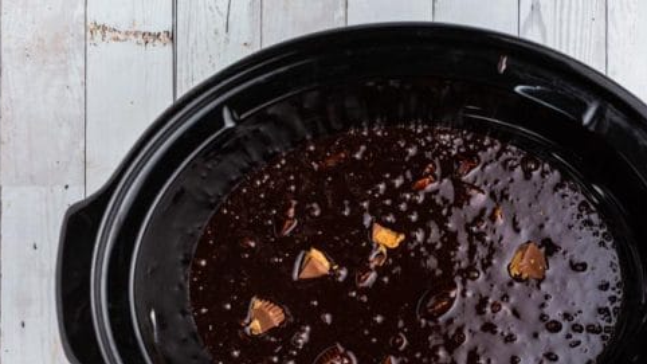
In camera coordinates, the crock handle located at x=81, y=285 has a depth of 69.0 centimetres.
Taking depth into account, the chocolate brownie batter located at x=407, y=284 and point x=478, y=226 are 5.3 centimetres apart.
The segment joining the crock handle located at x=81, y=285 and point x=506, y=155 has a length of 25.2 centimetres.
